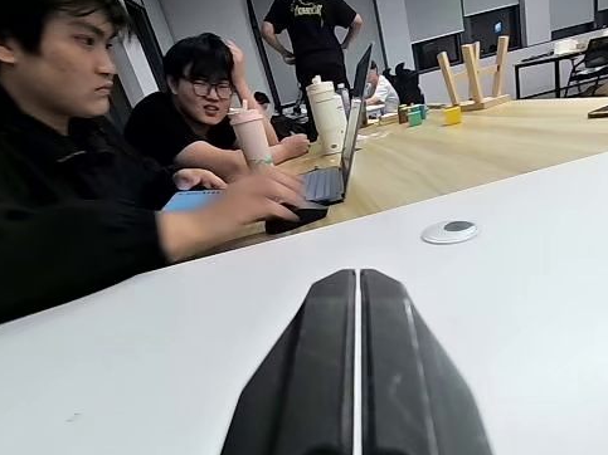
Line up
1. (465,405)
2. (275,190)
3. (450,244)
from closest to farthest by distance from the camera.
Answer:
1. (465,405)
2. (450,244)
3. (275,190)

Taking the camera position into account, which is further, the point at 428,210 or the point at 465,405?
the point at 428,210

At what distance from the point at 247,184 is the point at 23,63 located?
0.38m

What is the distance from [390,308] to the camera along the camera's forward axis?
0.237ft

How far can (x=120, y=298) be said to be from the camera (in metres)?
0.42

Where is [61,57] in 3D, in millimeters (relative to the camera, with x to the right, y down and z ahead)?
(-356, -251, 615)

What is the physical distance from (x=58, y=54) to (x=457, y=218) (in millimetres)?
617

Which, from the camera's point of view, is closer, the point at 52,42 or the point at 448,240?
the point at 448,240

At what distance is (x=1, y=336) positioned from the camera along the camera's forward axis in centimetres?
40.5

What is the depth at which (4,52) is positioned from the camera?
59.4 cm

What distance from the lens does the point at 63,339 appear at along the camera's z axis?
0.36 metres

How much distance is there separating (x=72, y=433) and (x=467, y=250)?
30.6cm

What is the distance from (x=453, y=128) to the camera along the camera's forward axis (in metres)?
0.93

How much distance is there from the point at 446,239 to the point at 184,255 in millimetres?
321

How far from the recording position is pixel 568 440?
0.474 feet

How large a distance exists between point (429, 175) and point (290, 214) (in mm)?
229

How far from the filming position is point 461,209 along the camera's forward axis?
0.40 m

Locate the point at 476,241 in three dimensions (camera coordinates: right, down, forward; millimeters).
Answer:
(152, 13, 322)

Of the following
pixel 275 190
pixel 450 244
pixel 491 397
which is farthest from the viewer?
pixel 275 190

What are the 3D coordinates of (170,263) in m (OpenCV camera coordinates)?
(-0.163, 0.045, 0.489)

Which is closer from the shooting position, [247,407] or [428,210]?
[247,407]

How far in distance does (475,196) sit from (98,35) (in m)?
0.62

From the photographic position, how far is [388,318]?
0.228 feet
